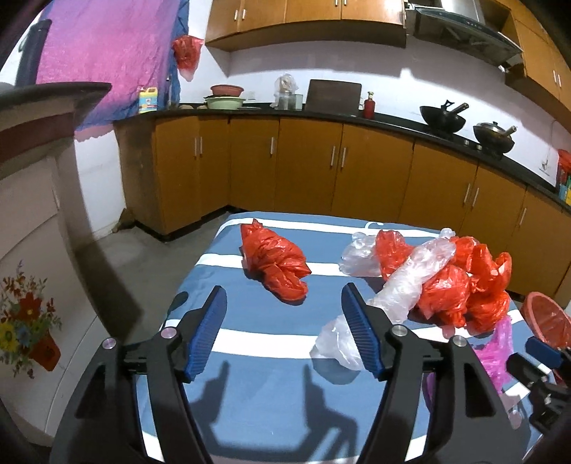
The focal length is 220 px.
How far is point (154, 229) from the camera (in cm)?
124.0
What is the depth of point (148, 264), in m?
1.05
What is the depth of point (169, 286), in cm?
94.3
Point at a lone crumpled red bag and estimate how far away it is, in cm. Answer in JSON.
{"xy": [273, 262], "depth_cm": 26.1}
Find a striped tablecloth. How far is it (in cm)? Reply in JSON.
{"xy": [257, 389], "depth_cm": 15.4}
